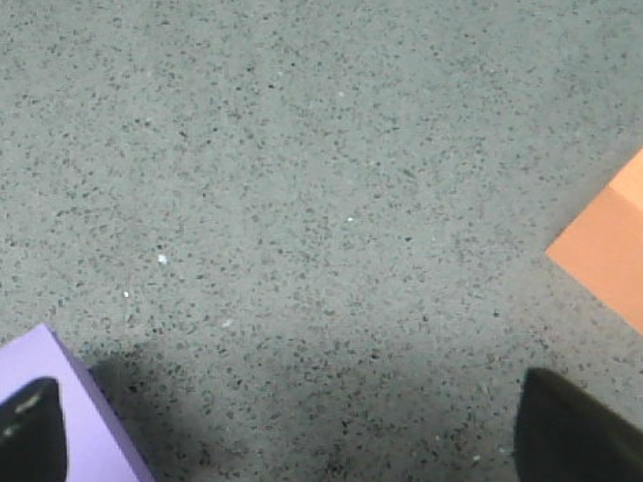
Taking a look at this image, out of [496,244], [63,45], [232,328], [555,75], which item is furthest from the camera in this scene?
[555,75]

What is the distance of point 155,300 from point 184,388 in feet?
0.128

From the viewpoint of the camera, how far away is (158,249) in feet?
0.932

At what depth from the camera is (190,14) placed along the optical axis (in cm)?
33.9

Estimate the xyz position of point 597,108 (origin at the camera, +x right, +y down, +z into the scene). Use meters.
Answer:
(0.135, -0.065, 0.338)

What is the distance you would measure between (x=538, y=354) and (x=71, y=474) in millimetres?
187

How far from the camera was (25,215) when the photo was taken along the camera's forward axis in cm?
28.4

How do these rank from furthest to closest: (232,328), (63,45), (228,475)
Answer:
(63,45), (232,328), (228,475)

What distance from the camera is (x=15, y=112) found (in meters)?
0.305

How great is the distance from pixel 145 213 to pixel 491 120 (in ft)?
0.557

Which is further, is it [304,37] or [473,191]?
[304,37]

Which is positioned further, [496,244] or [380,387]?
[496,244]

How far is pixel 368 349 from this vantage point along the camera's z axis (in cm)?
27.6

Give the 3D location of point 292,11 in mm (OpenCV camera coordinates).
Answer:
(-15, -118, 346)

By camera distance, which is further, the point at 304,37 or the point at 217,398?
the point at 304,37

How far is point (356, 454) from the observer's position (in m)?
0.258

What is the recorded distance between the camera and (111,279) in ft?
0.907

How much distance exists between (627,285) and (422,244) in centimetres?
8.2

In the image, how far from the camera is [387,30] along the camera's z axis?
347mm

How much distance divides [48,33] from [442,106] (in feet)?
0.643

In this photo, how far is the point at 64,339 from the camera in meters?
0.264

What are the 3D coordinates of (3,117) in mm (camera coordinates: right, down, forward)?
(-146, -57, 303)

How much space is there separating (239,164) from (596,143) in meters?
0.171
